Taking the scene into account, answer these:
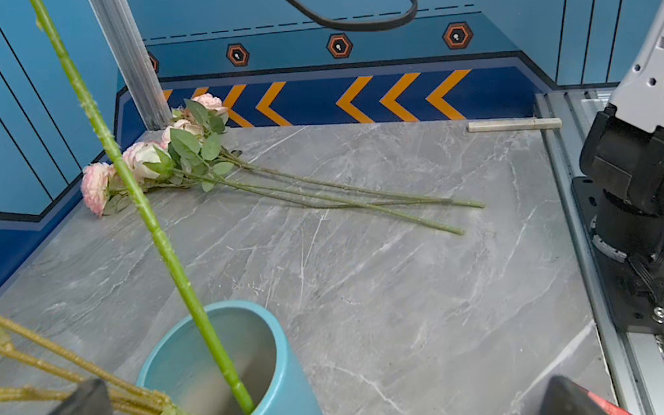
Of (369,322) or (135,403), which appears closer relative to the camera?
(135,403)

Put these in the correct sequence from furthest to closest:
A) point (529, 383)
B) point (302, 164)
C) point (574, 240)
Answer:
point (302, 164) > point (574, 240) > point (529, 383)

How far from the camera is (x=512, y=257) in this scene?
497 millimetres

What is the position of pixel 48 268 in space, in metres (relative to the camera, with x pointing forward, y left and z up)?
(0.618, 0.391, -0.075)

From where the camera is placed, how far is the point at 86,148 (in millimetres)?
768

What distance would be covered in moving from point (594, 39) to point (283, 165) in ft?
1.664

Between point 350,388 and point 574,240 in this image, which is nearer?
point 350,388

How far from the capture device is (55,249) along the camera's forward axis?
643 millimetres

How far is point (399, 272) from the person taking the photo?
1.674ft

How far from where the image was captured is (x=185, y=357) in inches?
9.32

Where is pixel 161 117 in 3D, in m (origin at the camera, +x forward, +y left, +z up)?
(0.897, 0.355, 0.178)

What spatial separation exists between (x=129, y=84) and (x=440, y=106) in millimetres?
601

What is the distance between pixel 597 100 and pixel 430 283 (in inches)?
16.70

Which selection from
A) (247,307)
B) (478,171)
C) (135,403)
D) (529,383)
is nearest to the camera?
(135,403)

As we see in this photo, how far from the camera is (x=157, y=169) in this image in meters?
0.658

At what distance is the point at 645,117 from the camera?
14.35 inches

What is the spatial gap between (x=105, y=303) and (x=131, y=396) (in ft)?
1.353

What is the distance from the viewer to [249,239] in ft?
1.929

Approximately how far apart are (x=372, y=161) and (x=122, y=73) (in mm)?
531

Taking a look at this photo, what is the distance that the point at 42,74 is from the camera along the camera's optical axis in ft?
2.203

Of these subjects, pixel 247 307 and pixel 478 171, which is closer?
pixel 247 307

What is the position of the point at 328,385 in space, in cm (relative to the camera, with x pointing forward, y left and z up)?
(43.2, 0.4, -15.1)

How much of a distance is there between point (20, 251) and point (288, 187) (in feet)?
1.339
